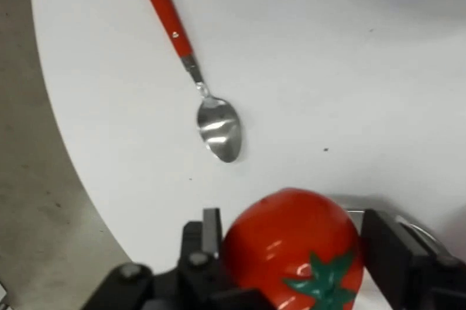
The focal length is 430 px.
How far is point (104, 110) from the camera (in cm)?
44.4
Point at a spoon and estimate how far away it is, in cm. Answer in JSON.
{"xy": [218, 122], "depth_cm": 41.8}
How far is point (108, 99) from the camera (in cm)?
43.7
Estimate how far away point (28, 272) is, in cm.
154.1
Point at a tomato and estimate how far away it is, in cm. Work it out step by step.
Location: (291, 257)
Endpoints: (243, 212), (355, 293)
Apparent size = sqrt((355 - 243)^2 + (293 - 212)^2) = 138 px
Real size: about 5.1 cm
Depth = focal length * real size / apparent size = 430 * 5.1 / 138 = 15.9 cm
